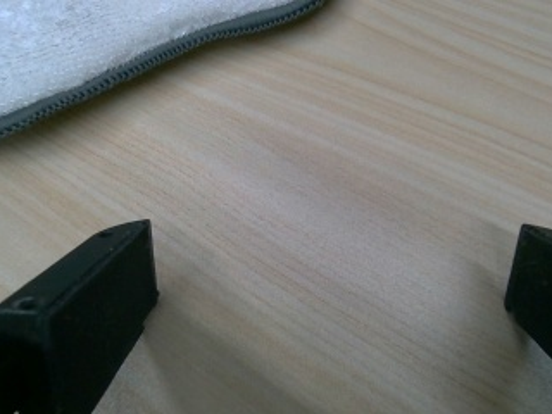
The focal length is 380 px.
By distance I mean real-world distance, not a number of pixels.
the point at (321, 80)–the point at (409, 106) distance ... 3.2 cm
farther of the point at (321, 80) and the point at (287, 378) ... The point at (321, 80)
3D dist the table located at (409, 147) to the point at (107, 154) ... 9.8 cm
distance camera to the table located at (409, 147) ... 12.0 cm
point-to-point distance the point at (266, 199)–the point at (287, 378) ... 5.0 cm
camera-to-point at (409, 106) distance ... 12.8 cm
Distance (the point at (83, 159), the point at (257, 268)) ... 6.8 cm
